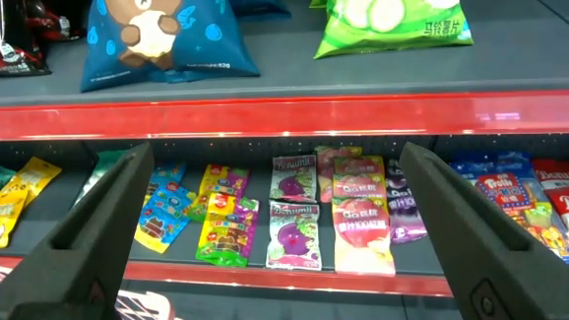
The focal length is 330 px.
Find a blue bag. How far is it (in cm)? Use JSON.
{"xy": [186, 47], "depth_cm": 33.2}
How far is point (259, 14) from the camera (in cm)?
46.9
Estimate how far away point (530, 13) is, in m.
0.404
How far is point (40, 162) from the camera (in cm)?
100.2
